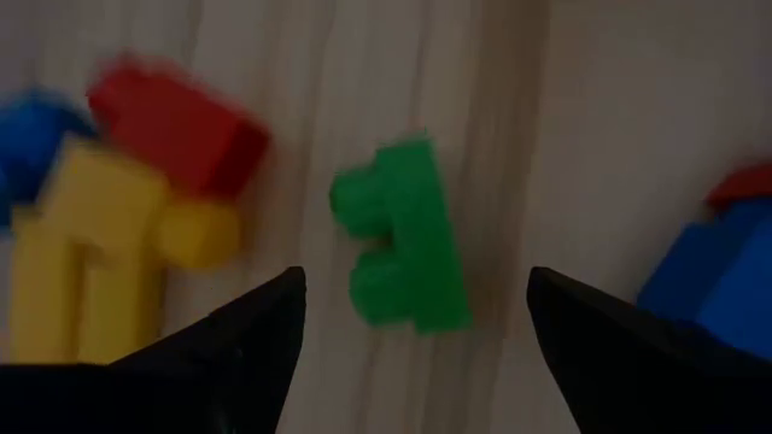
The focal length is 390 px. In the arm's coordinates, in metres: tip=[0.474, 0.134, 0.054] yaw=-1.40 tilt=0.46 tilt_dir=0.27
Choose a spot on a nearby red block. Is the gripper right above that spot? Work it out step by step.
Nearby red block: pixel (181, 121)
Going straight down, the gripper lands at: (423, 285)
Error right in the picture ≈ -0.080 m
Error up in the picture ≈ 0.054 m
Picture right, in the arm's axes = (cos(yaw), sin(yaw)) = (cos(-1.40), sin(-1.40)) = (0.170, -0.985)
Picture up, in the arm's axes = (-sin(yaw), cos(yaw)) = (0.985, 0.170)
Move = error right × picture right + error up × picture up = -0.080 × (0.170, -0.985) + 0.054 × (0.985, 0.170) = (0.040, 0.088) m
Goal = tip + move = (0.474, 0.134) + (0.040, 0.088) = (0.514, 0.222) m
Distance to move = √(0.040² + 0.088²) = 0.097 m
Lined up (within 0.02 m)? 0.097 ≥ 0.02, so no
